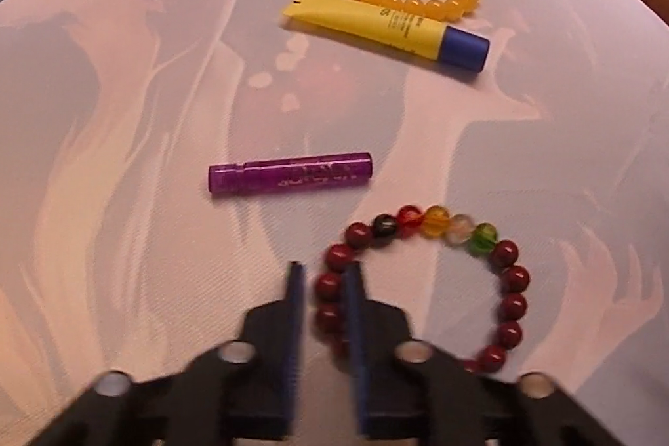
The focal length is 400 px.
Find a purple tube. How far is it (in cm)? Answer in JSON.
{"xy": [292, 174], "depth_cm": 14.3}
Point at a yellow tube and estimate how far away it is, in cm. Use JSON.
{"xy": [381, 29], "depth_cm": 17.4}
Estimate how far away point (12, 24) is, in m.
0.200
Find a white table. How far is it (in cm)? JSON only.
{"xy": [66, 141], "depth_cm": 15.5}
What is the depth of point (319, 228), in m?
0.140
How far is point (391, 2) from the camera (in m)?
0.190
